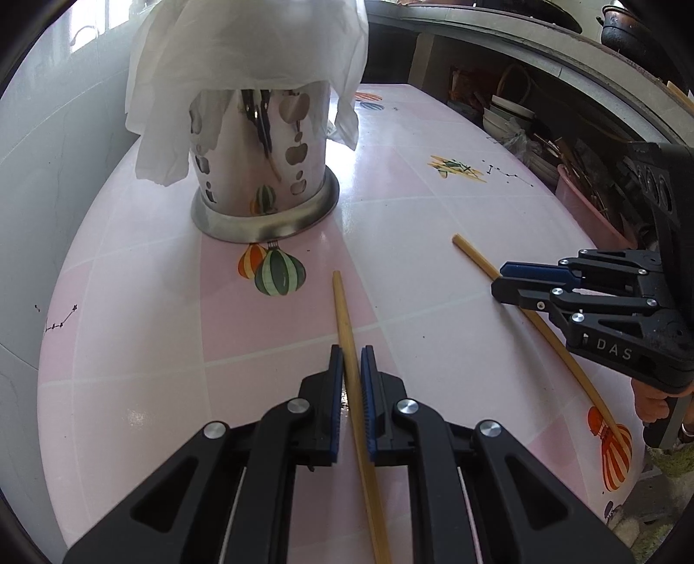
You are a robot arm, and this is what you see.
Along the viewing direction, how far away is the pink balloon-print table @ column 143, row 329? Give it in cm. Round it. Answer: 12
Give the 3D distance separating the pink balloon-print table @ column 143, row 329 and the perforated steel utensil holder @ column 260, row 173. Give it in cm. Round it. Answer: 11
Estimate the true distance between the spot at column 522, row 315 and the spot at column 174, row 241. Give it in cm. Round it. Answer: 25
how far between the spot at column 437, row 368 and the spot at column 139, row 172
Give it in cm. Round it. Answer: 18
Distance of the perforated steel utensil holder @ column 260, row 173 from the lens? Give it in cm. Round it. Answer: 14
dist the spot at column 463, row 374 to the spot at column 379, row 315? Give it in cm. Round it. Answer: 6
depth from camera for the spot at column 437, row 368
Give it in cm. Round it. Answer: 13
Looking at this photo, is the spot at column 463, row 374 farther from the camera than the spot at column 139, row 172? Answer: yes
